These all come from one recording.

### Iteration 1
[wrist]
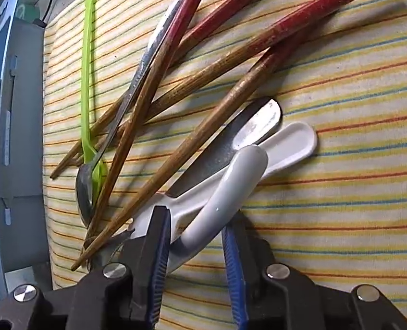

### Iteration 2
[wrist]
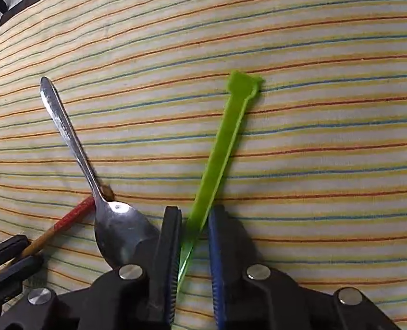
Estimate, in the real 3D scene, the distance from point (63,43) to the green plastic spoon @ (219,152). Straight line: 14.3cm.
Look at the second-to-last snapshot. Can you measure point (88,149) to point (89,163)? 1.3cm or so.
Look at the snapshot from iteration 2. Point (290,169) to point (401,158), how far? ~4.7cm
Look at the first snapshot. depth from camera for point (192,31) Point (192,31) sits about 13.5cm away.
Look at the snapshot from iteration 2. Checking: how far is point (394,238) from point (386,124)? Roughly 4.6cm in a straight line.
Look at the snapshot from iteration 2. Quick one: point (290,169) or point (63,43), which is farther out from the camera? Looks like point (63,43).
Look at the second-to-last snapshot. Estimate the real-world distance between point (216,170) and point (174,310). It comes to 8.2cm.
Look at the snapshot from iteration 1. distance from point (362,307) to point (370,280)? About 2.8cm apart.
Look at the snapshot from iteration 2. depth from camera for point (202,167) The camera is 13.1cm from point (202,167).
